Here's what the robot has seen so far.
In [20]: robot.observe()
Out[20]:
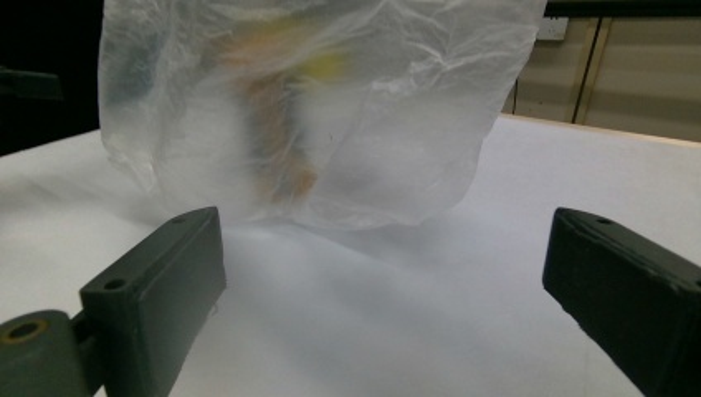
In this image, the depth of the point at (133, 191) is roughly 36.8 centimetres.
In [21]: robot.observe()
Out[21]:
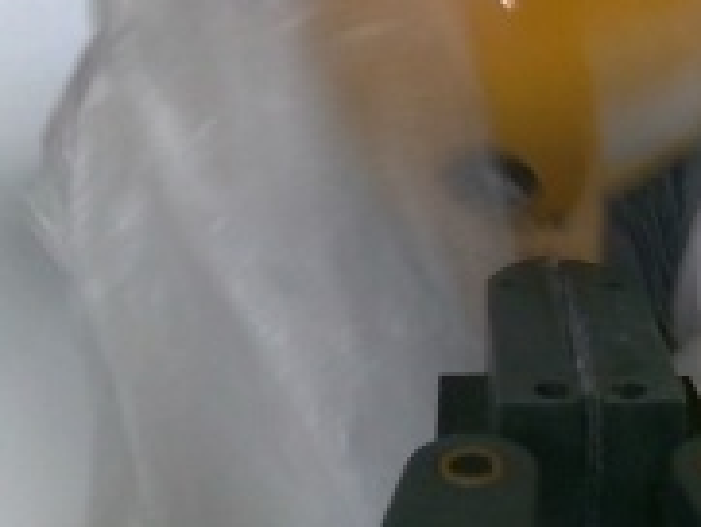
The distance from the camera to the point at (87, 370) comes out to 24.6 centimetres.
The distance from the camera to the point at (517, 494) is 6.5 centimetres.
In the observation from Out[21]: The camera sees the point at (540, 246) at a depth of 14.8 centimetres.
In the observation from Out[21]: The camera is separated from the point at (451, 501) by 6.5 centimetres.
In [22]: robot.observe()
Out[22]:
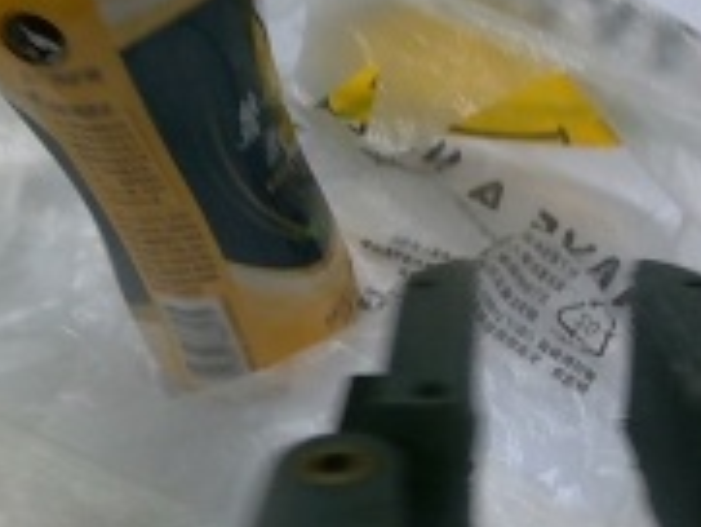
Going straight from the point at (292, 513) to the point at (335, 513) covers 0.4 centimetres.
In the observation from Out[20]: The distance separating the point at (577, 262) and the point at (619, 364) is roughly 2.2 centimetres.
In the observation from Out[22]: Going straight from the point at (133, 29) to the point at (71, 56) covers 1.2 centimetres.
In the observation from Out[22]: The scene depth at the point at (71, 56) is 15.4 centimetres.
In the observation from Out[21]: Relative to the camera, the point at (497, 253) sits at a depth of 14.8 centimetres.
